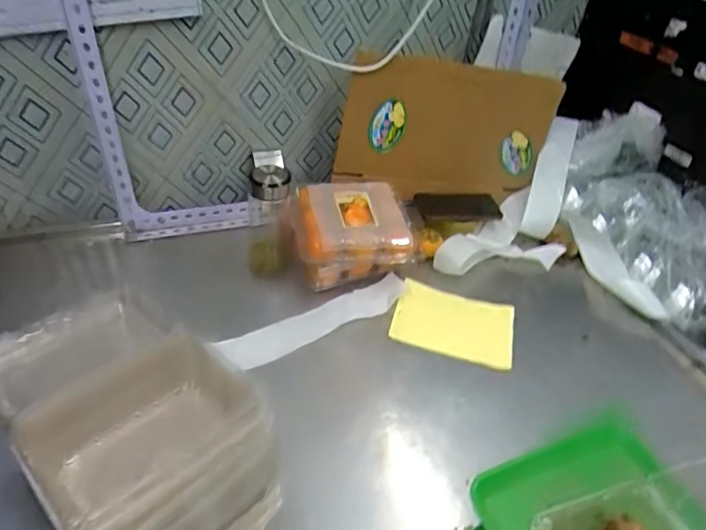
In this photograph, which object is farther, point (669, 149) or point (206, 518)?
point (669, 149)

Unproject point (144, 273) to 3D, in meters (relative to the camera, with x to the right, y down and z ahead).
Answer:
(-0.349, 0.014, 0.873)

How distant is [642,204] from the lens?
3.408 feet

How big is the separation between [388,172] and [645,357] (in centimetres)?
55.2

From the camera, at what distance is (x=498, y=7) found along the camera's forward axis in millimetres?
1064

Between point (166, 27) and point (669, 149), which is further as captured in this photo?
point (669, 149)

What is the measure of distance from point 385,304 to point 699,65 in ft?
2.44

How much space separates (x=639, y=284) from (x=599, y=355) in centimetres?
17.5

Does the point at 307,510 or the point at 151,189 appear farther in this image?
the point at 151,189

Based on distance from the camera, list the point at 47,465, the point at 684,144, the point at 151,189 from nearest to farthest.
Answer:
the point at 47,465, the point at 151,189, the point at 684,144

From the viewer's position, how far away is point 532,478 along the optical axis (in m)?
0.54

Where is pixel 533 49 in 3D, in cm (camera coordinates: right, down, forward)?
(34.9, -41.7, 102.3)

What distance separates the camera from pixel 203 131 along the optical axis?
925 mm

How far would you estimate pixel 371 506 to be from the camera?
602 mm

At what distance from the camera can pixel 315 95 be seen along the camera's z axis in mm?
998

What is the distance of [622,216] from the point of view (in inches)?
41.39

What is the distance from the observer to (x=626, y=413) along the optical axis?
0.72 m

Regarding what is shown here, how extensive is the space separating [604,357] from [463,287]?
25.7cm

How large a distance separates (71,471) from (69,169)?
57.9cm

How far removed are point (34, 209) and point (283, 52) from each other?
1.639ft

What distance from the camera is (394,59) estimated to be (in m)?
0.94

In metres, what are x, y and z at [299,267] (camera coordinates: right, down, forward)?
(-0.088, 0.004, 0.860)

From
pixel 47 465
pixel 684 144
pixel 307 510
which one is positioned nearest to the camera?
pixel 47 465
